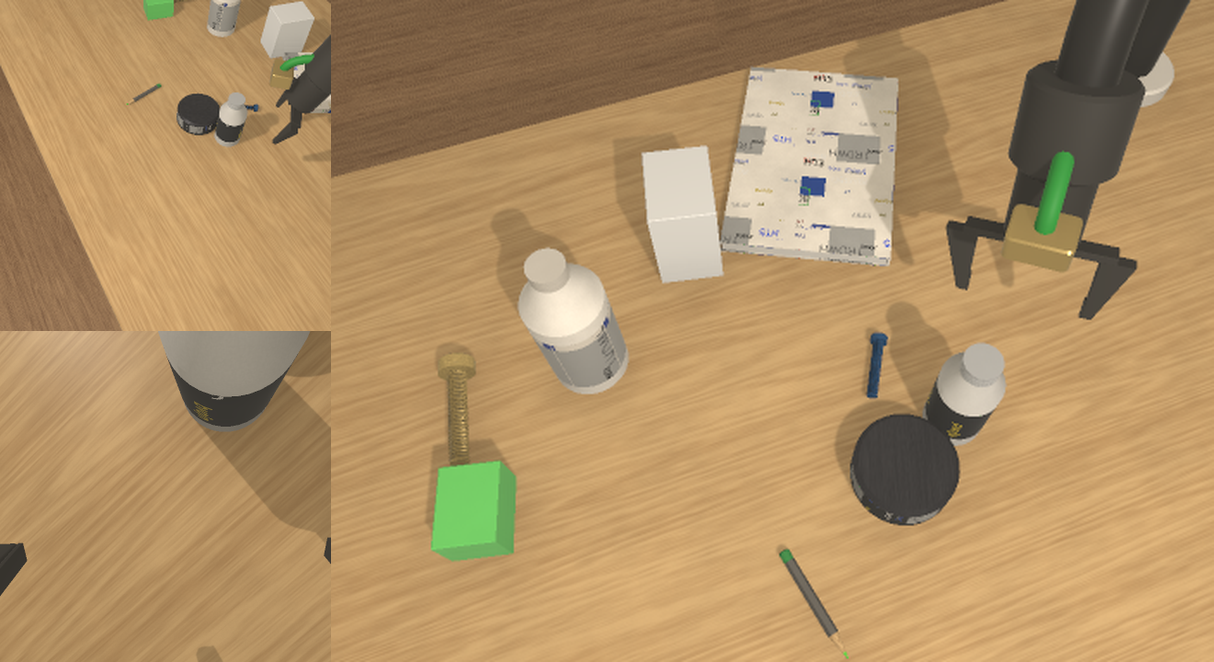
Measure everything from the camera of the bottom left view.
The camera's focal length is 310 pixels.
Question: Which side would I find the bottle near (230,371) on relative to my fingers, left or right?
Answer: right

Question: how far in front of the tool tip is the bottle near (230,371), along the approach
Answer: 0.024 metres

